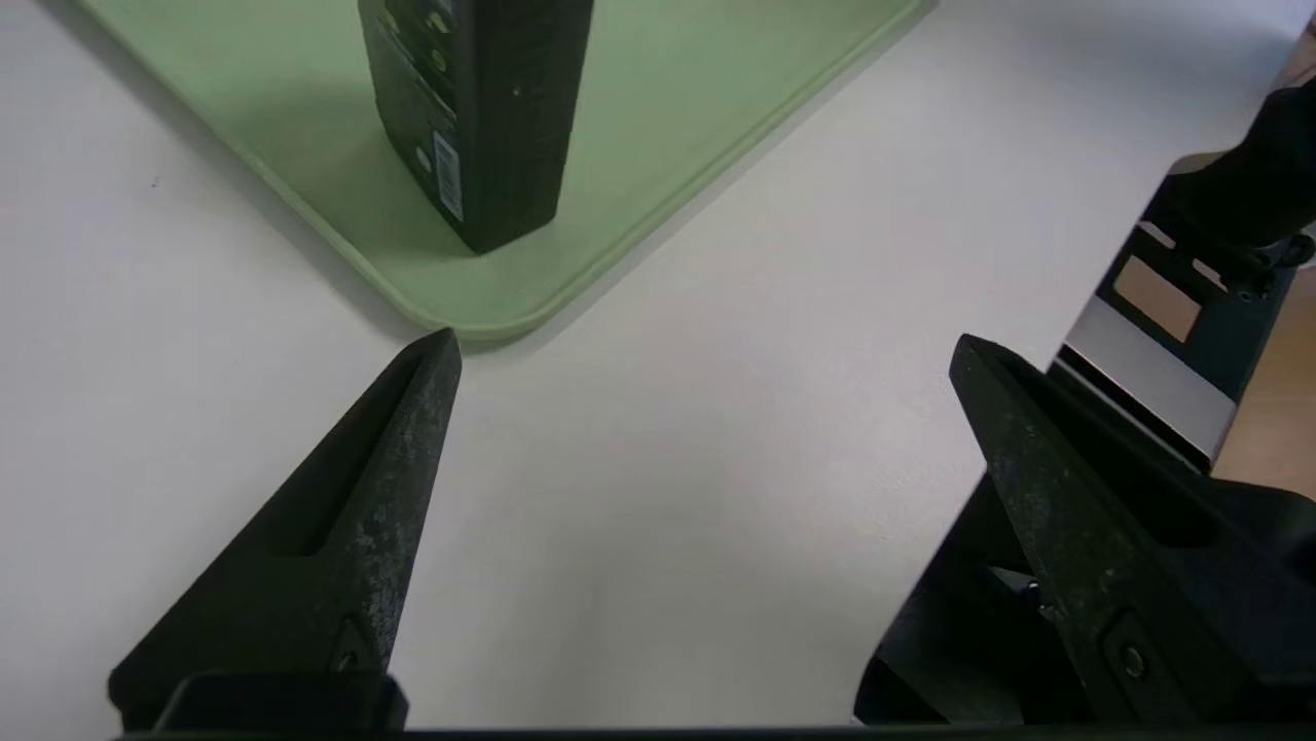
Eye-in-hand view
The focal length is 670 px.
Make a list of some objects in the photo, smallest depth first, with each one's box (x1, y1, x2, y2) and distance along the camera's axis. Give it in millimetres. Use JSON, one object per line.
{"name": "black box", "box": [359, 0, 592, 253], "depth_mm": 154}
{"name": "green tray", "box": [80, 0, 928, 340], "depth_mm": 265}

